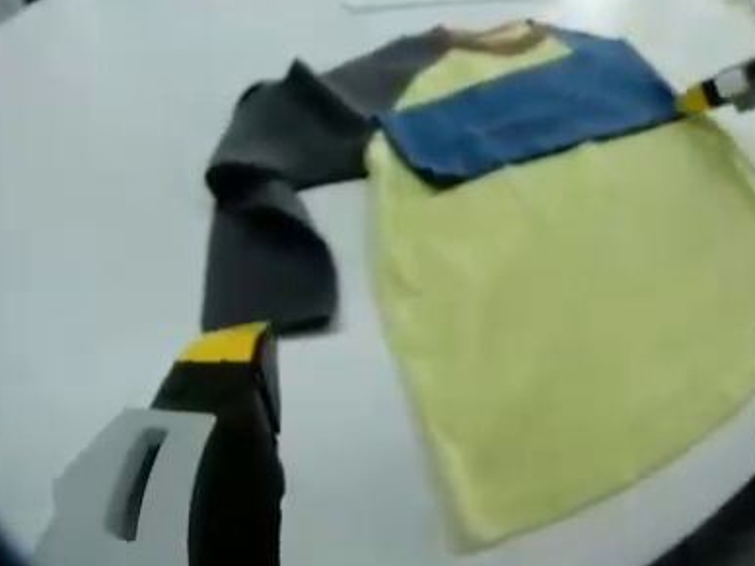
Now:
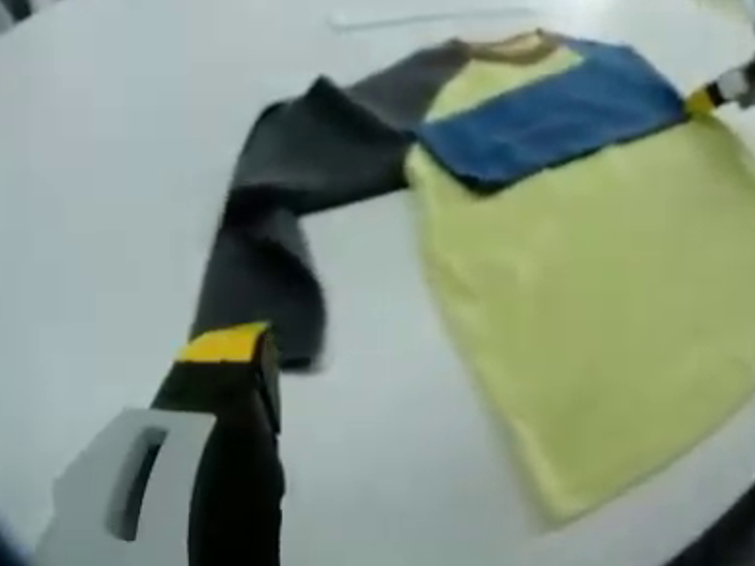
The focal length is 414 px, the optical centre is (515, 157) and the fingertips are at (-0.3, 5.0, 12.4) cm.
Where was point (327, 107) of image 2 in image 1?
[304, 92]
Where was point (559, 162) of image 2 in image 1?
[527, 158]
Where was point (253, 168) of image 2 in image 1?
[228, 150]
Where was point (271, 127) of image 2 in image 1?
[248, 109]
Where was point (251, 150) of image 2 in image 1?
[230, 133]
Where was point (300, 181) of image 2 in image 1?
[271, 163]
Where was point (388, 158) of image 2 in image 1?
[351, 145]
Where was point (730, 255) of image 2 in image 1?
[720, 262]
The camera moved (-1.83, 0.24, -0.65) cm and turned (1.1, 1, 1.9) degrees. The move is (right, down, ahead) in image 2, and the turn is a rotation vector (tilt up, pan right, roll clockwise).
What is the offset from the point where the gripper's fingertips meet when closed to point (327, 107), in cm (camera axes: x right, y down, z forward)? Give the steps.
Same point in image 1: (304, 92)
Lens distortion: too large to triangulate
Estimated depth ≈ 32.2 cm
Right of the camera ≈ -15.8 cm
Down from the camera ≈ -4.2 cm
Offset = (right, down, depth) - fingertips = (-15.8, -4.2, 32.2) - (-0.3, 5.0, 12.4) = (-15.5, -9.2, 19.8) cm
Is that point where the fingertips would close? no
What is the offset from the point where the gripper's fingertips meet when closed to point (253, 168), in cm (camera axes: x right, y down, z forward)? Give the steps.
Same point in image 1: (228, 150)
Lens distortion: too large to triangulate
Estimated depth ≈ 25.6 cm
Right of the camera ≈ -18.9 cm
Down from the camera ≈ 0.8 cm
Offset = (right, down, depth) - fingertips = (-18.9, 0.8, 25.6) - (-0.3, 5.0, 12.4) = (-18.6, -4.2, 13.2) cm
Is that point where the fingertips would close? no
